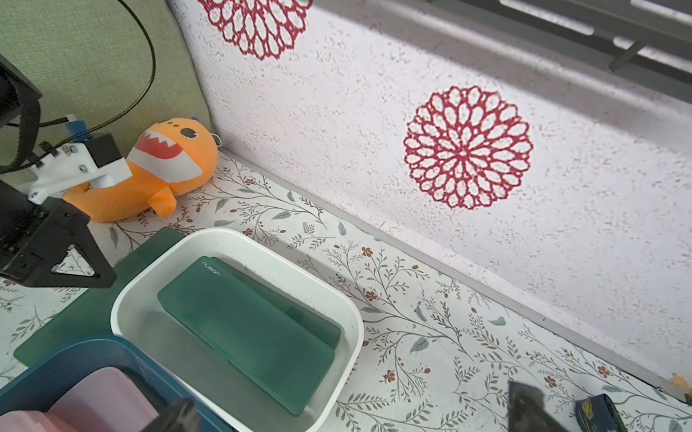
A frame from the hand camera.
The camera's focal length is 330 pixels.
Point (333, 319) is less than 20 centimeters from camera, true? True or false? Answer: false
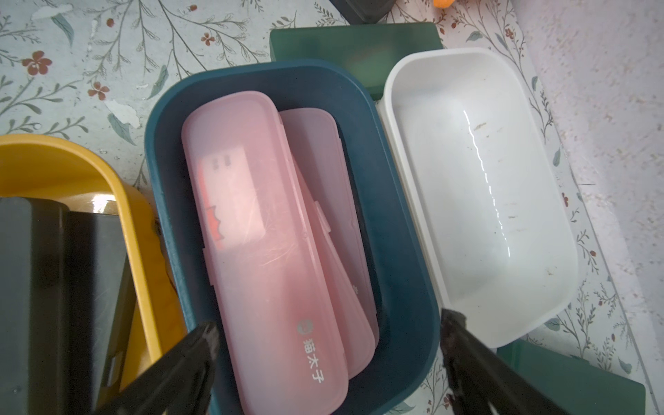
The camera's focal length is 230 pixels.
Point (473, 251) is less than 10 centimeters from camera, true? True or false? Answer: false
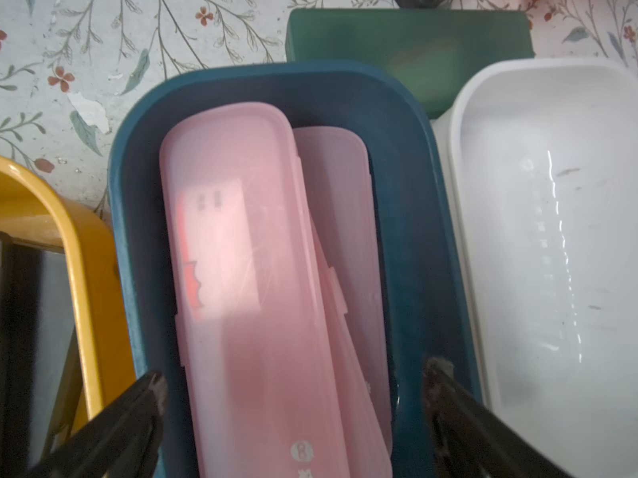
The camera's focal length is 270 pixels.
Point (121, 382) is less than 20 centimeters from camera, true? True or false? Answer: true
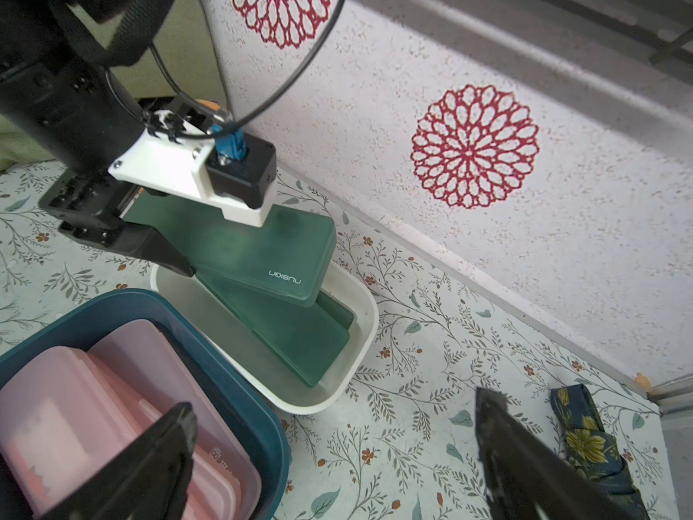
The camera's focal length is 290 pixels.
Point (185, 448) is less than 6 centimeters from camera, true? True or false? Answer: false
